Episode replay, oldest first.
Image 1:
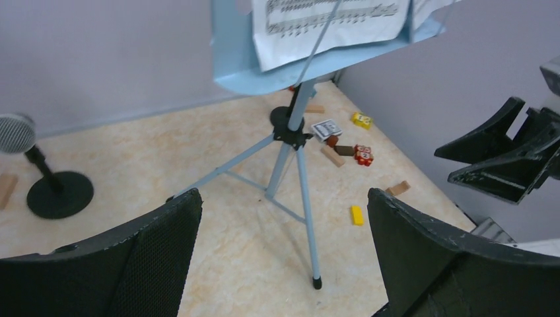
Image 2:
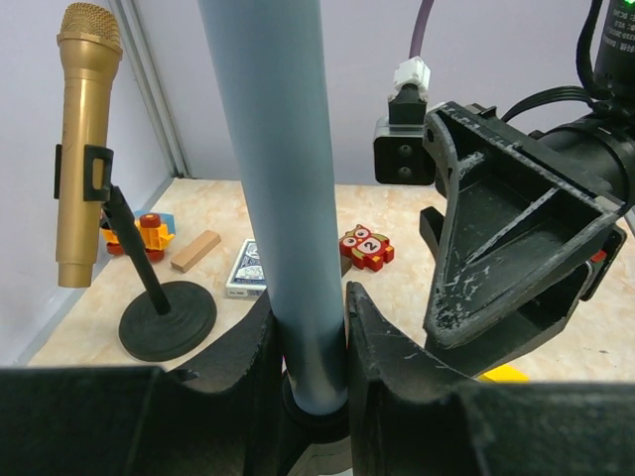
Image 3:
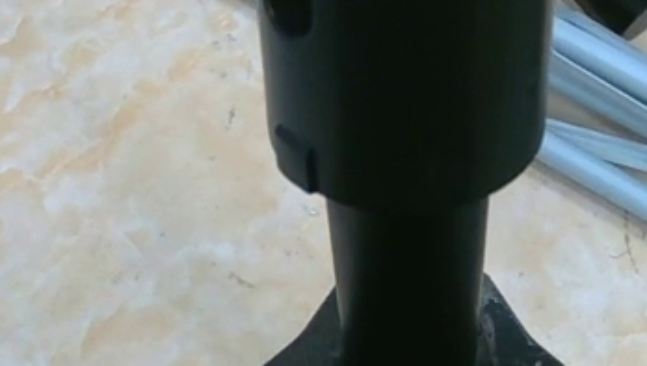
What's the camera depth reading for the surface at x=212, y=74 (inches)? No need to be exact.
13
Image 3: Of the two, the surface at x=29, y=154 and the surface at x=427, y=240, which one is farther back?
surface at x=29, y=154
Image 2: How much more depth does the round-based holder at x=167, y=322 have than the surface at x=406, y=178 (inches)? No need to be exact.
8
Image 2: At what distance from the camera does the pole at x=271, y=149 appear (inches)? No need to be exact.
3
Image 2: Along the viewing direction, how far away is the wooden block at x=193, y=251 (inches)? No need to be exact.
23
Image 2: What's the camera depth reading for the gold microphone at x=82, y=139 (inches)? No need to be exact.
13
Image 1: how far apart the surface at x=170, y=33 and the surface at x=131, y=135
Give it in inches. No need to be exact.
11
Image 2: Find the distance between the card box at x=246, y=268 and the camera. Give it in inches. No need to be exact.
22
